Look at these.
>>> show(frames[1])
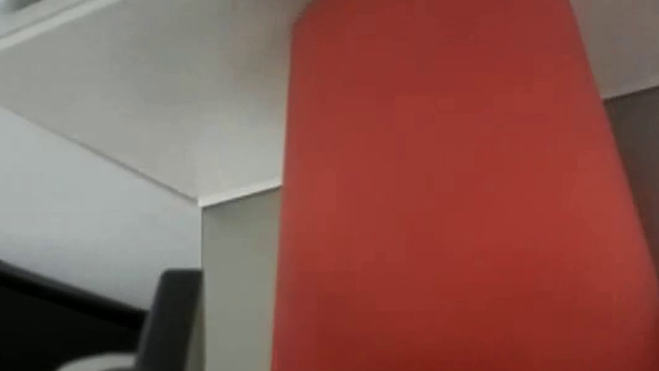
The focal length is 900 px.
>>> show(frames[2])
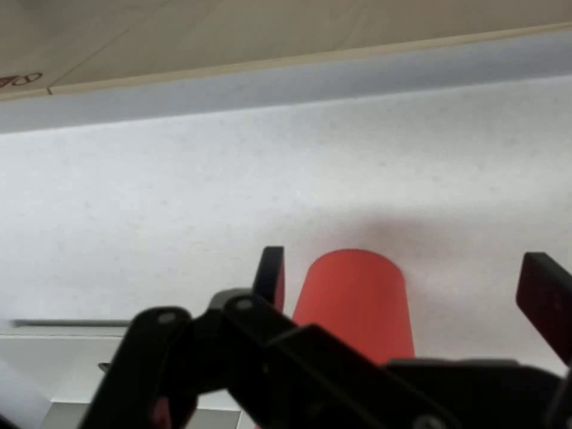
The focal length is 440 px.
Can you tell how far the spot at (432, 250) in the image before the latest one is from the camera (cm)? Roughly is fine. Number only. 14
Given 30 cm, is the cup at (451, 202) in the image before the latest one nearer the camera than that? Yes.
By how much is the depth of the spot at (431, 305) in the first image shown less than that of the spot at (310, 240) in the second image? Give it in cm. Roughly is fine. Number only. 11
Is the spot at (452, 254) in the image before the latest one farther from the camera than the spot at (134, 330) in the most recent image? Yes.
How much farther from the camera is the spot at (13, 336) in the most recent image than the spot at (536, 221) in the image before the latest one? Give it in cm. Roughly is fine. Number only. 19
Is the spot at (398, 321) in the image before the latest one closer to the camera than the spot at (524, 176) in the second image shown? Yes.
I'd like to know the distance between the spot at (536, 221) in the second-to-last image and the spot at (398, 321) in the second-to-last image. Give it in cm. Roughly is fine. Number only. 3
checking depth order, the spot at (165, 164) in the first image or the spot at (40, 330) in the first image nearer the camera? spot at (165, 164) in the first image
